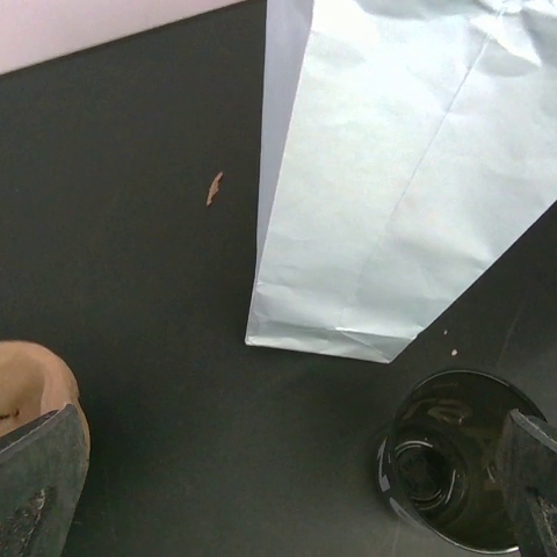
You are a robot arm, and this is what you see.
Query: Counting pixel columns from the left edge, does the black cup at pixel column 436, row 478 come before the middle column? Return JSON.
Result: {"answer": "no"}
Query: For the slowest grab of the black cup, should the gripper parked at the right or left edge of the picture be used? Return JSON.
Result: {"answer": "left"}
